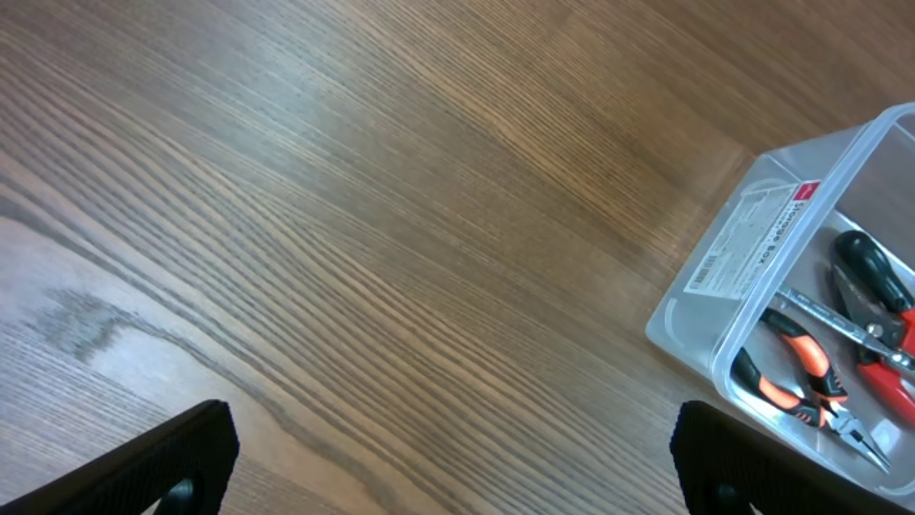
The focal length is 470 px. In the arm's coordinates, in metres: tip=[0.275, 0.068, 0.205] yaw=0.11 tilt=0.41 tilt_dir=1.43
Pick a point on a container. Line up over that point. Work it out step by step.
Container: pixel (831, 185)
Where the gripper would land: (419, 289)
Gap right in the image ≈ 0.203 m
Gap up in the image ≈ 0.066 m
Image right, in the arm's axes = (cos(yaw), sin(yaw)) = (cos(0.11), sin(0.11)) = (0.994, 0.110)
Image up, in the arm's axes = (-sin(yaw), cos(yaw)) = (-0.110, 0.994)
Move = gap right * image right + gap up * image up = 0.203 * (0.994, 0.110) + 0.066 * (-0.110, 0.994) = (0.195, 0.088) m
Target = tip + move = (0.275, 0.068) + (0.195, 0.088) = (0.470, 0.156) m
Length of the move = sqrt(0.195^2 + 0.088^2) = 0.214 m
Lined up already (within 0.02 m)? 0.214 >= 0.02, so no
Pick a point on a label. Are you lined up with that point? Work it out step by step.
Label: pixel (769, 208)
Where the gripper would land: (419, 289)
Gap right in the image ≈ 0.204 m
Gap up in the image ≈ 0.056 m
Image right, in the arm's axes = (cos(yaw), sin(yaw)) = (cos(0.11), sin(0.11)) = (0.994, 0.110)
Image up, in the arm's axes = (-sin(yaw), cos(yaw)) = (-0.110, 0.994)
Move = gap right * image right + gap up * image up = 0.204 * (0.994, 0.110) + 0.056 * (-0.110, 0.994) = (0.197, 0.078) m
Target = tip + move = (0.275, 0.068) + (0.197, 0.078) = (0.472, 0.146) m
Length of the move = sqrt(0.197^2 + 0.078^2) = 0.212 m
Lined up (within 0.02 m)? 0.212 >= 0.02, so no
